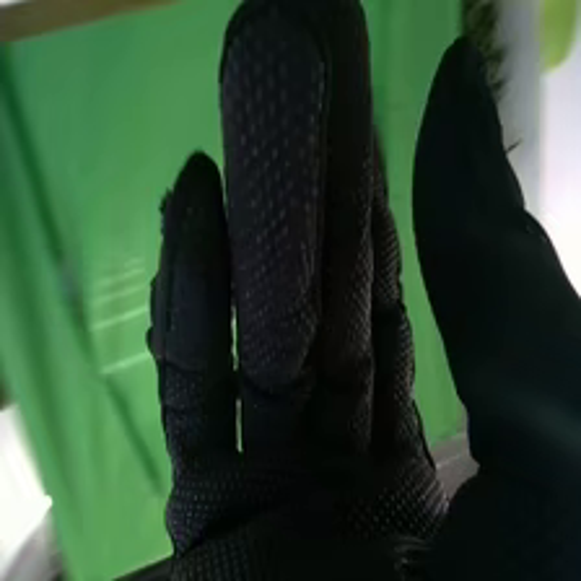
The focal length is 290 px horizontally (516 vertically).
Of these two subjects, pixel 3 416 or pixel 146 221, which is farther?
pixel 3 416

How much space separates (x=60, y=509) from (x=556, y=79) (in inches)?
138.22

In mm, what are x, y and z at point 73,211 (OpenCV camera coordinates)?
(-836, -166, 1106)

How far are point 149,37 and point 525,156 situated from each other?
2884 mm

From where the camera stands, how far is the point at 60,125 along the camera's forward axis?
3.500 feet

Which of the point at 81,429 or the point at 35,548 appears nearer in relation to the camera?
the point at 81,429

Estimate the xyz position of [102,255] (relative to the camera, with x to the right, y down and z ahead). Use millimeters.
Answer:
(-747, -73, 1138)

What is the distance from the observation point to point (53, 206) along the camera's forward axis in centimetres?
109.3

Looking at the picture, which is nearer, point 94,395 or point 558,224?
point 94,395

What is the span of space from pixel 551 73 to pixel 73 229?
320.6 centimetres

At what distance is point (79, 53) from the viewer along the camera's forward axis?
1.047 metres

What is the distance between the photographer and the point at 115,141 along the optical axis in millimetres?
1100

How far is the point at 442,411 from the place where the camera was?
140.4 centimetres

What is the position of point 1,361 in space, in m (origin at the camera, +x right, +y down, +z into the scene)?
(-1.089, 0.153, 1.086)

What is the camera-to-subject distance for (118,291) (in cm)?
116.1

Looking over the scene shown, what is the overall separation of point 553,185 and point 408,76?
2.045 m

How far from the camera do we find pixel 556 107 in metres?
2.300

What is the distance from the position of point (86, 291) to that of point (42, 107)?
0.397 m

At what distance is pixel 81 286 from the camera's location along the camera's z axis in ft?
3.717

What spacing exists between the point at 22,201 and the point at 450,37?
66.27 inches

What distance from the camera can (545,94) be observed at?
2.330 m
